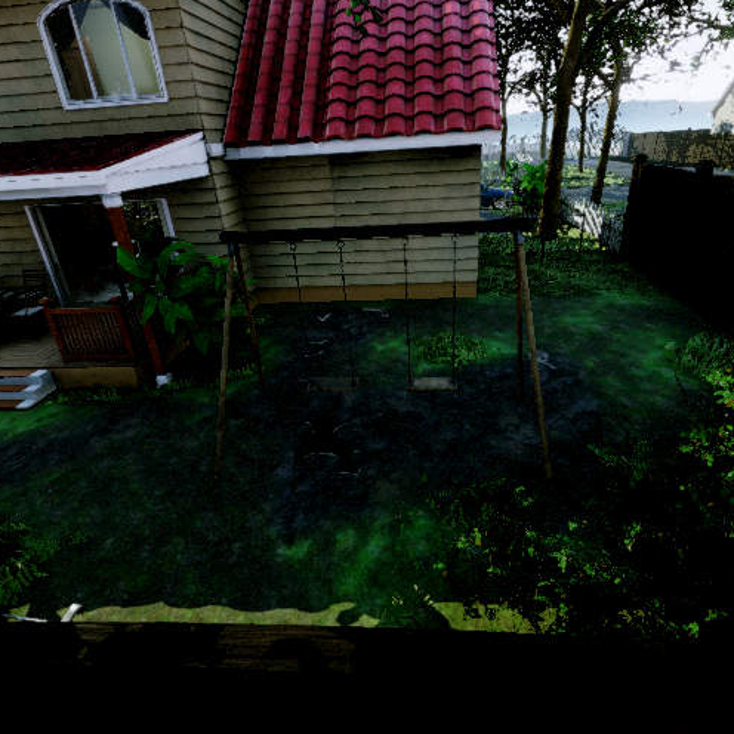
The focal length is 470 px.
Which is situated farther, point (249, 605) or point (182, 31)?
point (182, 31)

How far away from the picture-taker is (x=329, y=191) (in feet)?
32.3

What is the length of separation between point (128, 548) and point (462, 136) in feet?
27.1

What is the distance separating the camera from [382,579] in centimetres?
383

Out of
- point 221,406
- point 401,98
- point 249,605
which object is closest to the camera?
point 249,605

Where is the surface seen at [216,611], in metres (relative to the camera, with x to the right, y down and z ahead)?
(-1.19, 1.94, 3.77)

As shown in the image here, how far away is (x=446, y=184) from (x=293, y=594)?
26.8 feet

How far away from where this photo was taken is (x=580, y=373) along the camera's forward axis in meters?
6.68

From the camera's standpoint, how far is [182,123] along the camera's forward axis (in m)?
8.58

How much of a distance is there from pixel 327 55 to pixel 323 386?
309 inches

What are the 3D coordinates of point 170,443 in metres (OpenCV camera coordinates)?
(-2.47, 0.97, 6.05)

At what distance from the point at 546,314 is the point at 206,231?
6.81 m

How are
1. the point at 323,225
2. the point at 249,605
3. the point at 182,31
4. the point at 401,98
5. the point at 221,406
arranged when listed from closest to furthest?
the point at 249,605 → the point at 221,406 → the point at 182,31 → the point at 401,98 → the point at 323,225

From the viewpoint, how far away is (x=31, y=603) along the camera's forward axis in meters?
4.02

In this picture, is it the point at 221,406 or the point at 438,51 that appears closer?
the point at 221,406

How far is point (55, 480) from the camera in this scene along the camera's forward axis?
18.2 feet

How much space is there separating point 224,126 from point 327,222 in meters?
2.66

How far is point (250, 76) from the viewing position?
32.2 feet

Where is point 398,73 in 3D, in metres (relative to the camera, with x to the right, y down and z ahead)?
(0.62, -5.66, 9.17)

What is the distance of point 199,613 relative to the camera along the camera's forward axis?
3.77 metres

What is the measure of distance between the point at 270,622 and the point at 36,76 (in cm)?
1000

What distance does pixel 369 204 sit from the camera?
9848 mm

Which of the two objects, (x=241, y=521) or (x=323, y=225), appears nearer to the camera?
(x=241, y=521)
